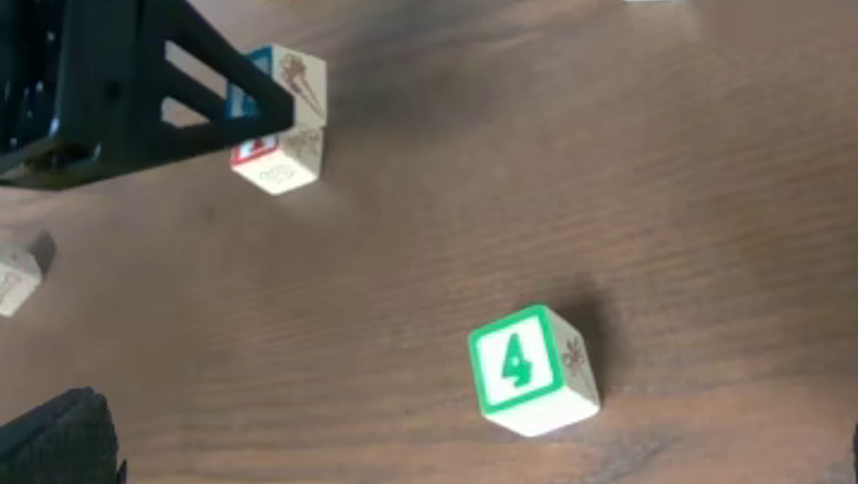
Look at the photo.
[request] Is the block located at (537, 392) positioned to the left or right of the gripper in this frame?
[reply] right
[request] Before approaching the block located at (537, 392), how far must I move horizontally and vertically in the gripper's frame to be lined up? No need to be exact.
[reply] right 2 centimetres, down 9 centimetres
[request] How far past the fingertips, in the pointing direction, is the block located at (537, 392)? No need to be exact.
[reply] 11 centimetres
